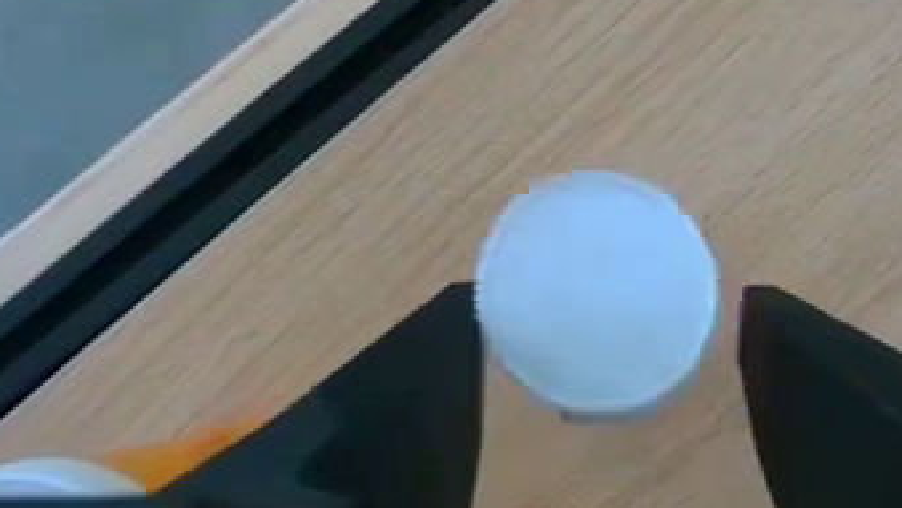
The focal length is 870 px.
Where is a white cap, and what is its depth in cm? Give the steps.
Pixel: (597, 269)
Edge pixels: (597, 174), (597, 416)
Apparent size = 416 - 174 = 242 px
Actual size ≈ 2.6 cm
Distance = focal length × actual size / apparent size = 870 × 2.6 / 242 = 9.3 cm
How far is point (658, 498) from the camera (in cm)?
14.7
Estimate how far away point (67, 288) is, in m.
0.192
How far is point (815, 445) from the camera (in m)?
0.083
